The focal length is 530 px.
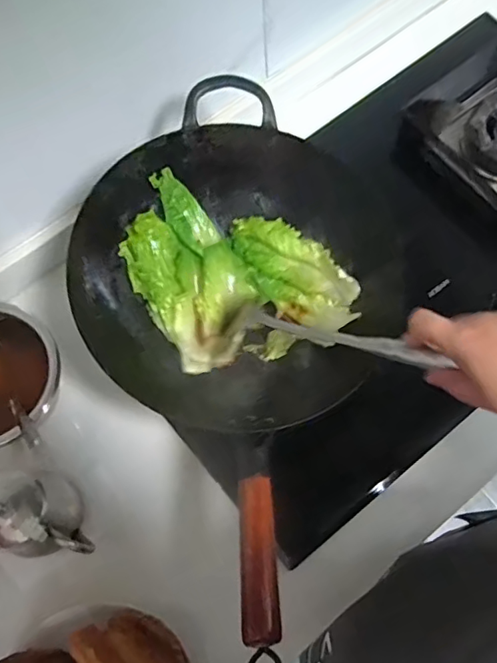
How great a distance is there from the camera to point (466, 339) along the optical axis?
37.5 cm

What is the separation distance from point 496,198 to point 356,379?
395 mm

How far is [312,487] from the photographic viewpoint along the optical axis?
0.635 meters

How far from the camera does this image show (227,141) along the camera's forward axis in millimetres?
636

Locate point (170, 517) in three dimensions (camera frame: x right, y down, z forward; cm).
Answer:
(-9.7, 23.4, 64.8)

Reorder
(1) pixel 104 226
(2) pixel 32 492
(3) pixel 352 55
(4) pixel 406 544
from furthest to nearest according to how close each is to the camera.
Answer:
(3) pixel 352 55, (4) pixel 406 544, (1) pixel 104 226, (2) pixel 32 492

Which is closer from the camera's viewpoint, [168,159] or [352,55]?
[168,159]

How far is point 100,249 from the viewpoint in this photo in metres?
0.597

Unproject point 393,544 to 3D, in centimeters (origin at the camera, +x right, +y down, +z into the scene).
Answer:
(19.7, 28.9, 67.5)

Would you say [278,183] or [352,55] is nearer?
[278,183]

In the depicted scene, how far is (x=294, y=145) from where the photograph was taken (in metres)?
0.641

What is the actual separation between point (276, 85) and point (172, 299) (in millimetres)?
658

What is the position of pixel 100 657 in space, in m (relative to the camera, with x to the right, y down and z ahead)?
(-0.150, 0.326, 0.501)

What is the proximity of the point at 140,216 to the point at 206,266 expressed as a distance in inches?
3.42

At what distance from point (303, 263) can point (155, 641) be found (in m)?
0.447

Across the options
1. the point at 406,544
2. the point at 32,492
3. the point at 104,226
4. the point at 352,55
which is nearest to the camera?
the point at 32,492

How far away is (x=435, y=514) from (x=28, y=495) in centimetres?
49.8

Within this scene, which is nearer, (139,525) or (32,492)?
(32,492)

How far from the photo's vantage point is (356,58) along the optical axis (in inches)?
40.08

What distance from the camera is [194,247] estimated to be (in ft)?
2.128

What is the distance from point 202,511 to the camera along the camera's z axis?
646 mm

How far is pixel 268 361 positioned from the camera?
2.044ft

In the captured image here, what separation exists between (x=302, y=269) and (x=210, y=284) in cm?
10.8
